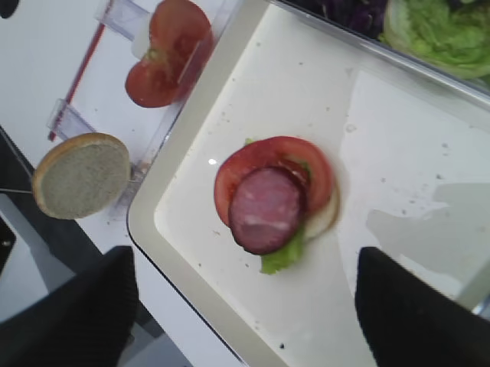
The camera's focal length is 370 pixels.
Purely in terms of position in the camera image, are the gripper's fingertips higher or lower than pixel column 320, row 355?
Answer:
Higher.
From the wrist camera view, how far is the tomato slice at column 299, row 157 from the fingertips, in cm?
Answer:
14.9
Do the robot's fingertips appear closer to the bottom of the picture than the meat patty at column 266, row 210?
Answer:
Yes.
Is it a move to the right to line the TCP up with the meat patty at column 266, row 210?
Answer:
Yes.
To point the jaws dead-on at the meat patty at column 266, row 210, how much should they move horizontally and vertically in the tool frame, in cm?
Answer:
right: 1.3; down: 4.0
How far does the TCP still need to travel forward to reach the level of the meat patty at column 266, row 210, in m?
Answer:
0.121
